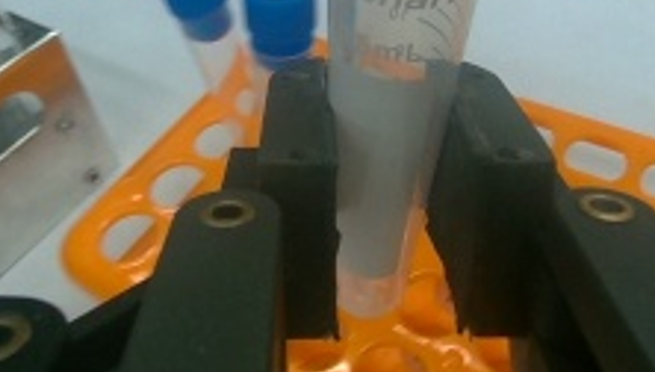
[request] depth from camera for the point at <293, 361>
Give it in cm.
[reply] Around 16.6 centimetres.
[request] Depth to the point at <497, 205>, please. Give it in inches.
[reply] Depth: 3.0 inches.
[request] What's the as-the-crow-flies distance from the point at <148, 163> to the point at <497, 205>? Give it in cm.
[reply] Somewhere around 15.8 centimetres.
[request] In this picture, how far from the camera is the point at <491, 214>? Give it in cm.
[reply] 7.7 centimetres from the camera.
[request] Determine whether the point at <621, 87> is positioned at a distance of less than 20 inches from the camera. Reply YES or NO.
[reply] YES
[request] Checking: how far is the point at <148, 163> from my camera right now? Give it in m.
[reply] That's 0.214 metres.
